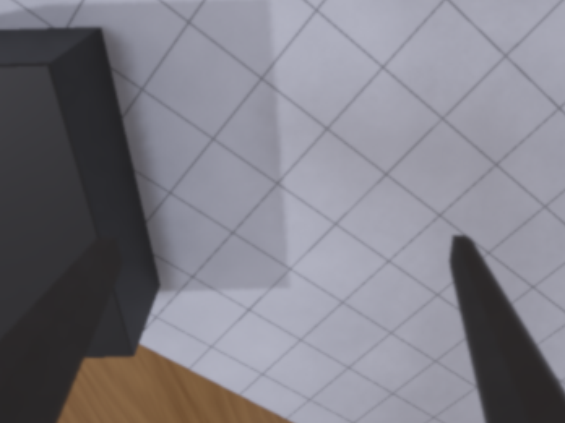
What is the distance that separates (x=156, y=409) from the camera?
320 mm

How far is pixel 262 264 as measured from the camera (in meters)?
0.26

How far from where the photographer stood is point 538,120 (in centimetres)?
21.3

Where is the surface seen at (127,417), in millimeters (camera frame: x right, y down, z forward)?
(-90, 120, 325)

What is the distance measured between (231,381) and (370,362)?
0.08 metres

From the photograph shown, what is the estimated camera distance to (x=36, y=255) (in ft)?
0.66

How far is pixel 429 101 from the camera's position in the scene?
211 millimetres

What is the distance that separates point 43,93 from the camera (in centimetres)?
16.8

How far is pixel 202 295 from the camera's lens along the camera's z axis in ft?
0.89

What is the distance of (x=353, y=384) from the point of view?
303 millimetres

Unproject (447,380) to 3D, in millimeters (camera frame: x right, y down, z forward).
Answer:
(93, 95, 298)

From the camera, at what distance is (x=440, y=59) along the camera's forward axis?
20.2 centimetres

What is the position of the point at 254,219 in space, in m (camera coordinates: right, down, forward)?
(-0.012, 0.004, 0.246)
